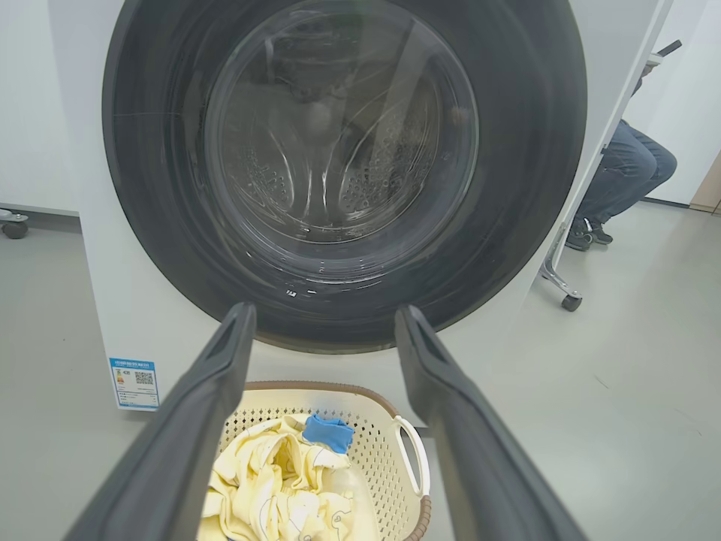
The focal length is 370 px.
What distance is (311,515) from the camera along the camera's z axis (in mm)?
428

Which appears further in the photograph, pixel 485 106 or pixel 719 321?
pixel 719 321

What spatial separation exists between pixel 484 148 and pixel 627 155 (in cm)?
150.6

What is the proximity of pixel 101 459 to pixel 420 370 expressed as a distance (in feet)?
2.030

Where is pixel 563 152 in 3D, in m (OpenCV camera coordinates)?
(0.197, -0.115, 0.375)

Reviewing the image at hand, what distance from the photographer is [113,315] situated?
454 millimetres

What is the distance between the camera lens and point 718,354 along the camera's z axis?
1.127m

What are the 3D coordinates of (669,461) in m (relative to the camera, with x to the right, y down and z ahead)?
(0.587, 0.364, 0.740)

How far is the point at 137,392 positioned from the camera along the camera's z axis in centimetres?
52.6

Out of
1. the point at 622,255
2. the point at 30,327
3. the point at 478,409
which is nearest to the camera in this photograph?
the point at 478,409

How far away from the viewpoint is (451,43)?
36.1cm

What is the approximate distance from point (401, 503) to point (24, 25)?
1197 millimetres

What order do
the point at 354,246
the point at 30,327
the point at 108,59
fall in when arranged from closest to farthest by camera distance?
the point at 108,59
the point at 354,246
the point at 30,327

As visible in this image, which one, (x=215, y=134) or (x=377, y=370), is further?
(x=377, y=370)

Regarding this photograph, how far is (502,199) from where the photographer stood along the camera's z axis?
1.352 feet

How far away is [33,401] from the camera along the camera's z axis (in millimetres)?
545

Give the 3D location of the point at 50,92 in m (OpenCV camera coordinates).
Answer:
(-0.753, -0.436, 0.795)

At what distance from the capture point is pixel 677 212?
2.826 metres

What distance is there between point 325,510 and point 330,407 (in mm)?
128

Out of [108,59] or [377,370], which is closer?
[108,59]

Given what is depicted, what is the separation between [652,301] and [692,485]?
830 mm

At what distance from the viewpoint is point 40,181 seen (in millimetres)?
919

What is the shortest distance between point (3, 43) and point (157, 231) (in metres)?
0.851
